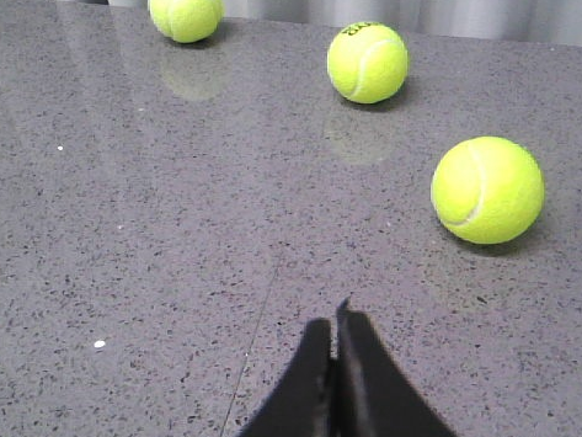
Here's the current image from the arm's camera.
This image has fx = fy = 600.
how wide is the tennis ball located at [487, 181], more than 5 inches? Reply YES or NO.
NO
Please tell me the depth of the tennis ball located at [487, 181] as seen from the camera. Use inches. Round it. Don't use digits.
Fourteen inches
